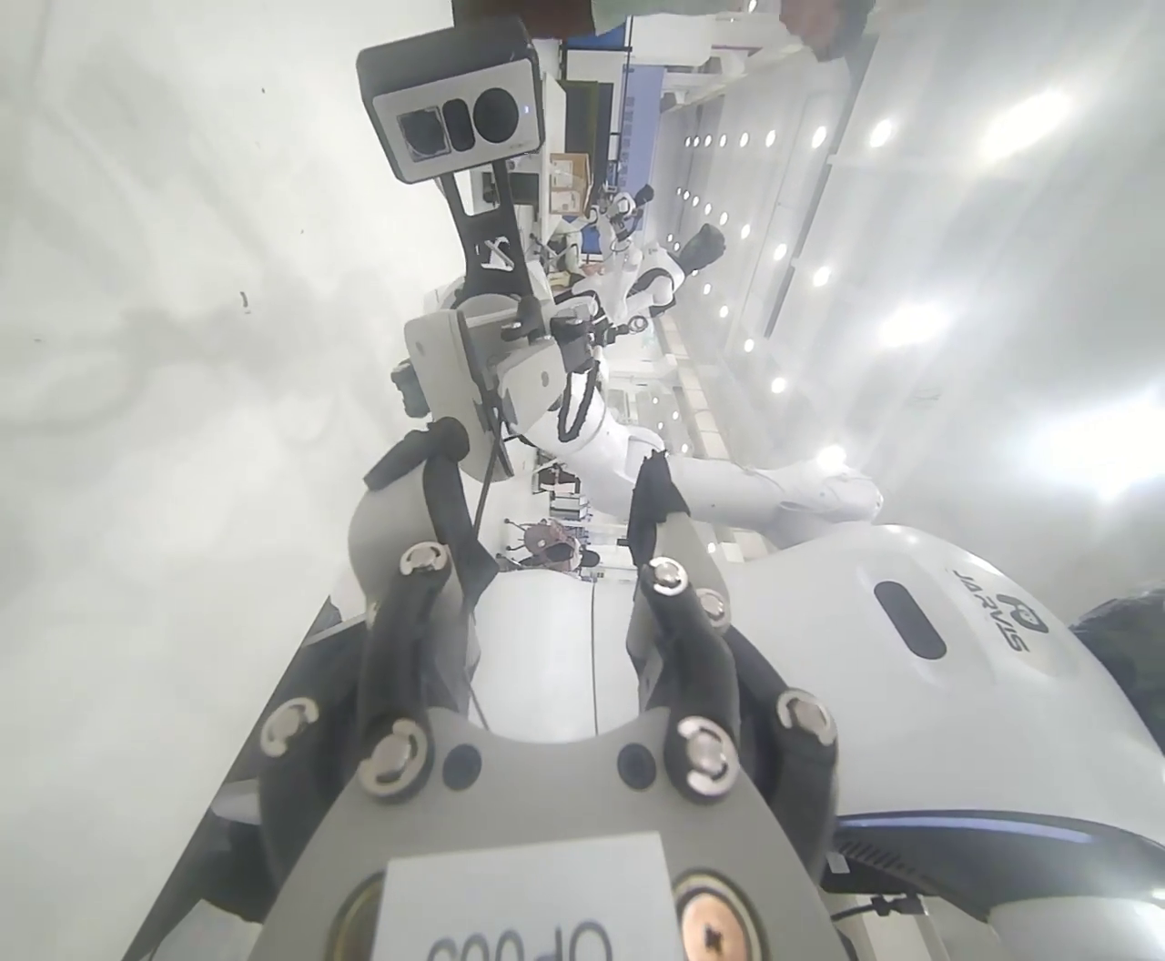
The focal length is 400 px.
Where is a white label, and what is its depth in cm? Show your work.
Location: (527, 901)
Edges: (379, 896), (671, 896)
Size in the image = 671 − 379 = 292 px
Actual size ≈ 3.2 cm
Distance = focal length × actual size ÷ size in the image = 400 × 3.2 ÷ 292 = 4.4 cm
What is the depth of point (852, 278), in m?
4.589
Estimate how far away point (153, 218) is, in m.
0.181
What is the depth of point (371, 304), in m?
0.363
